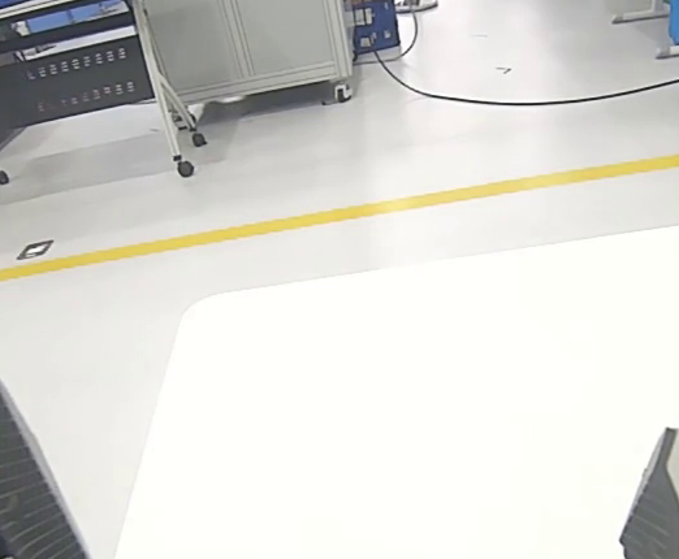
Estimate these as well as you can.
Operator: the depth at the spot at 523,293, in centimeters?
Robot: 45.4 cm.
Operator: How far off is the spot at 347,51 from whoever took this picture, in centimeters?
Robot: 310.0 cm.
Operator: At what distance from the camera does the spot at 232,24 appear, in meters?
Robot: 3.006 m.
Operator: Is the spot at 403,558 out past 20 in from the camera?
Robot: No.
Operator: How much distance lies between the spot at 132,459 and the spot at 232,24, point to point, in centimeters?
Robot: 222.1 cm.
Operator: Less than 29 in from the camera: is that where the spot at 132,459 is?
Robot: No.
